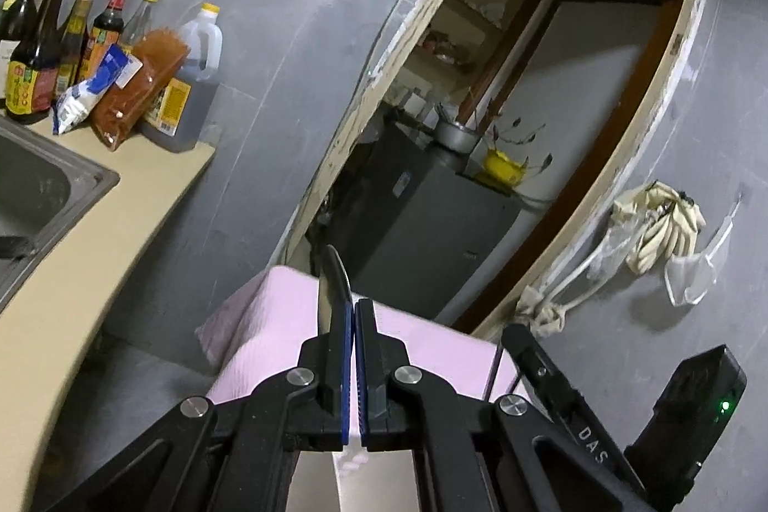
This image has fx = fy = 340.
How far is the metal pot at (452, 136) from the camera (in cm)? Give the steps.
Actual size ≈ 19.2 cm
Edge pixels: (434, 128), (475, 146)
Size in the image = √((475 − 434)² + (146 − 128)²) = 45 px
Depth = focal length × actual size ÷ size in the image = 340 × 19.2 ÷ 45 = 145.1 cm
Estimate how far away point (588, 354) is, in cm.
74.6
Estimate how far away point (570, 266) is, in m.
0.858
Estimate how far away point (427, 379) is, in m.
0.079
